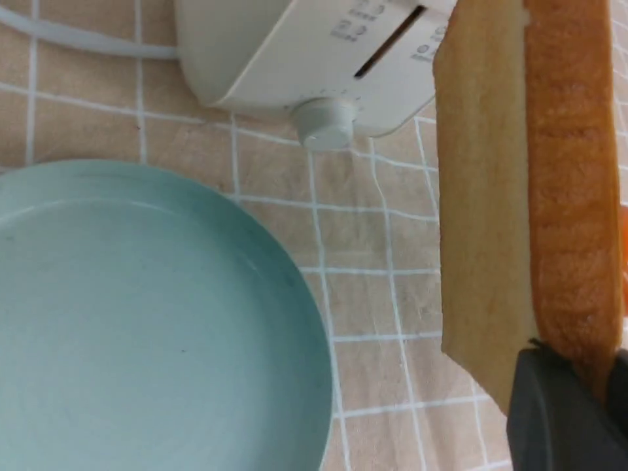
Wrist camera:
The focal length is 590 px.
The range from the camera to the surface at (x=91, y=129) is 286 mm.
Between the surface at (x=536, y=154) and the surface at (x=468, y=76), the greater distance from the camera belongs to the surface at (x=468, y=76).
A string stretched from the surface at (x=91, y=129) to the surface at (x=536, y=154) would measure 236 mm.
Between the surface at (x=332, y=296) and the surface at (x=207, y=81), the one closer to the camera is the surface at (x=207, y=81).
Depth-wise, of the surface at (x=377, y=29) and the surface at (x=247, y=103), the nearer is the surface at (x=377, y=29).
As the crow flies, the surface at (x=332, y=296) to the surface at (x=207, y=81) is 134 mm.
